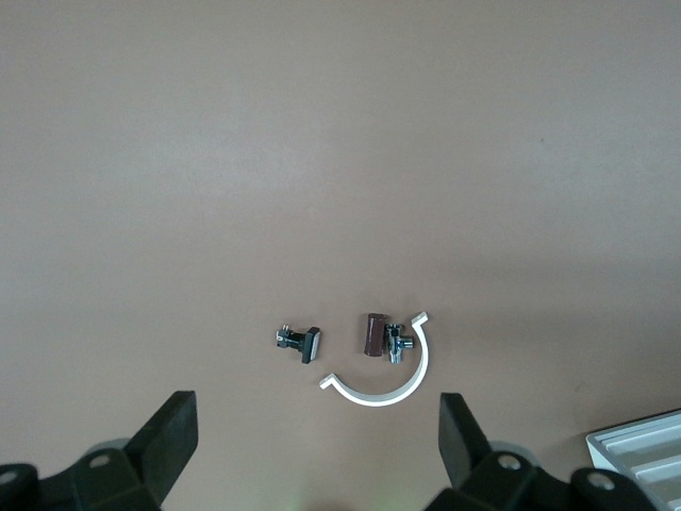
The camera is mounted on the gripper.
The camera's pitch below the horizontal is 82°.
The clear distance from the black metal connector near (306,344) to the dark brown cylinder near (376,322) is 70 mm.
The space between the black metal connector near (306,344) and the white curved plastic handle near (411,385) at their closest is 37 mm.
